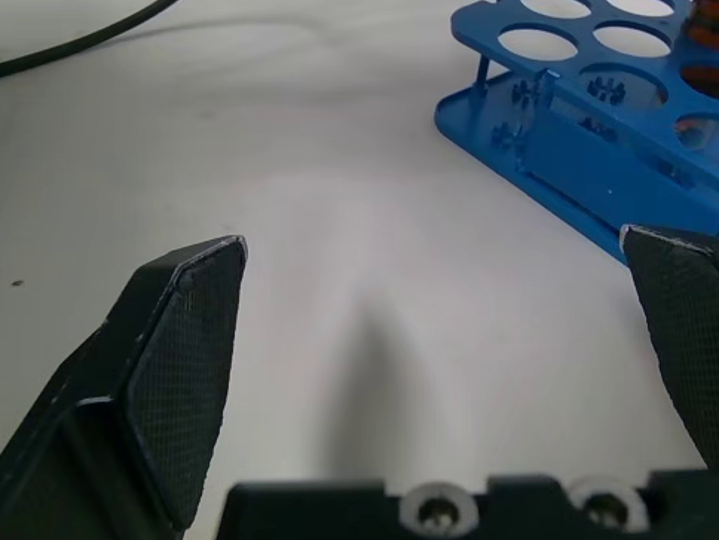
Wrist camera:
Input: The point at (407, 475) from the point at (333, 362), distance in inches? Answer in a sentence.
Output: The real-world distance between the point at (407, 475) and the point at (333, 362) is approximately 1.3 in.
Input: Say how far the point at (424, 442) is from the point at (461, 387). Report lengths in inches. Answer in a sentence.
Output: The segment joining the point at (424, 442) and the point at (461, 387) has a length of 0.7 in.
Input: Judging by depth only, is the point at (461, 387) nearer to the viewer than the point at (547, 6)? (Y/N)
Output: Y
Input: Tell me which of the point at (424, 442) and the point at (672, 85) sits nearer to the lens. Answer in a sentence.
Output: When the point at (424, 442) and the point at (672, 85) are compared by distance to the camera, the closer is the point at (424, 442).
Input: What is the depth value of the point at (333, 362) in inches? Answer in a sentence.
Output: The distance from the camera to the point at (333, 362) is 6.0 in.
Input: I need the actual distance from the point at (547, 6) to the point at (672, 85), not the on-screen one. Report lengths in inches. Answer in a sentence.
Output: The distance separating the point at (547, 6) and the point at (672, 85) is roughly 4.1 in.
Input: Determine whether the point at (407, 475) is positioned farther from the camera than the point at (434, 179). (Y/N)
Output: N
